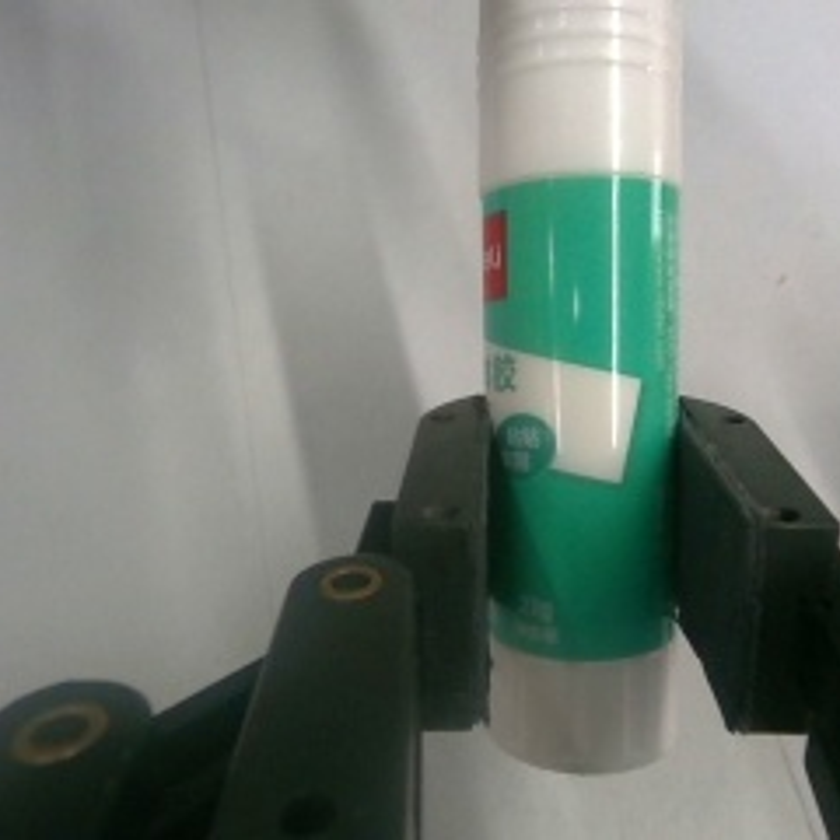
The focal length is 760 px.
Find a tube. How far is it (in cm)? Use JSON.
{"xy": [579, 57], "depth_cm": 8.3}
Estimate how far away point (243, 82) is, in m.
0.199
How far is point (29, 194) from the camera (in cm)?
16.9
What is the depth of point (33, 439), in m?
0.145
